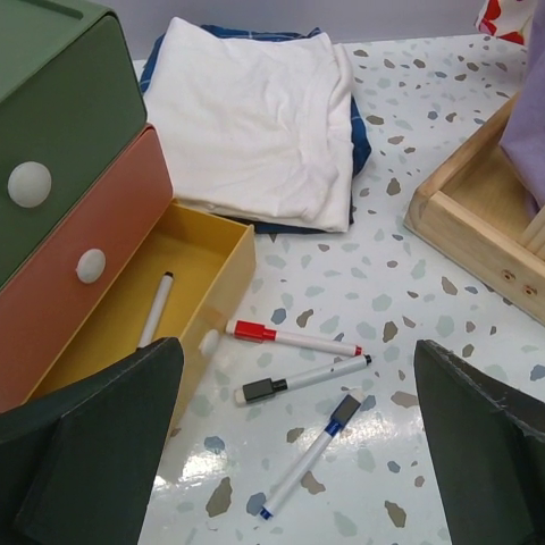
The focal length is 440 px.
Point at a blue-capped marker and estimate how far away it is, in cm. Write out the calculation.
Pixel: (353, 400)
Opposite edges: (262, 517), (360, 392)
Size in the image = sqrt((360 - 262)^2 + (517 - 392)^2) = 159 px
True size ≈ 11.3 cm
Distance = focal length * true size / size in the image = 440 * 11.3 / 159 = 31.3 cm
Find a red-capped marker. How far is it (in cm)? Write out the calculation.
Pixel: (252, 332)
Opposite edges: (226, 327), (362, 350)
Size in the image = sqrt((362 - 226)^2 + (350 - 327)^2) = 138 px
True size ≈ 11.3 cm
Distance = focal length * true size / size in the image = 440 * 11.3 / 138 = 36.0 cm
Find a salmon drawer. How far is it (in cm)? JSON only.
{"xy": [2, 357], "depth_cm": 22.9}
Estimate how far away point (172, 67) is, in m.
0.461
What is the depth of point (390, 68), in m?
0.566
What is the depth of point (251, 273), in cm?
38.5
